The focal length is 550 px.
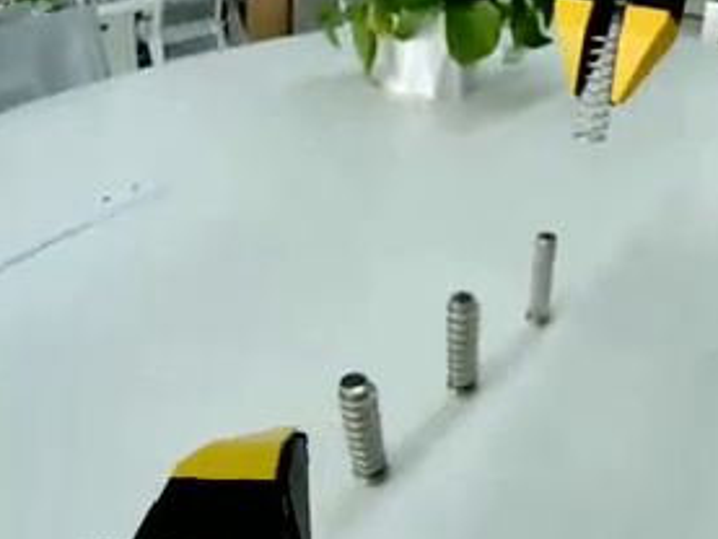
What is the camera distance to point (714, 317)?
0.300 meters

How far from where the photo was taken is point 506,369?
0.289 metres

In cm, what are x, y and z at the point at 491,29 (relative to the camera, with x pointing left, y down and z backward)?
(-15.4, -30.1, -62.6)

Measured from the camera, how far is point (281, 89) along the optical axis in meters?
0.815

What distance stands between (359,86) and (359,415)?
0.689 m

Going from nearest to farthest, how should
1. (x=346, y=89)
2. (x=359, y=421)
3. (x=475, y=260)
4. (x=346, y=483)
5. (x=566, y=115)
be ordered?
(x=359, y=421), (x=346, y=483), (x=475, y=260), (x=566, y=115), (x=346, y=89)

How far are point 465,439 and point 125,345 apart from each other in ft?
0.703

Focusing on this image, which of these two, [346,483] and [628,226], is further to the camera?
[628,226]

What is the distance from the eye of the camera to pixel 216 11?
117.49 inches

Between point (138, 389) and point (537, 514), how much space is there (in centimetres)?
21.9

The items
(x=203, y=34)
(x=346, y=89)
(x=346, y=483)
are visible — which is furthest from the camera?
(x=203, y=34)

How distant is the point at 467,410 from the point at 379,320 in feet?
0.293

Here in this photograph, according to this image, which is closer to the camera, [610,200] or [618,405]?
[618,405]

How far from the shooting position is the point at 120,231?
44.9 centimetres

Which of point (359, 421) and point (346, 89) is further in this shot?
point (346, 89)

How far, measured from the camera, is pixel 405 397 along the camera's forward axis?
11.00 inches

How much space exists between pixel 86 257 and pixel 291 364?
22.6 centimetres

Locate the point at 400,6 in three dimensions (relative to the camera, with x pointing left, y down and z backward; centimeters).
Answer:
(-3.7, -33.2, -64.4)

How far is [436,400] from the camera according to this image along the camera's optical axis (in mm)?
276

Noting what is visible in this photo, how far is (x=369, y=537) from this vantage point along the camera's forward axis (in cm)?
21.3

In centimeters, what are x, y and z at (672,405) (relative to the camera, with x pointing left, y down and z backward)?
(-15.8, 7.7, -24.7)

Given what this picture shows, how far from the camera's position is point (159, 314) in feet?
1.151

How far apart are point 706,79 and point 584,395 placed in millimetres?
973
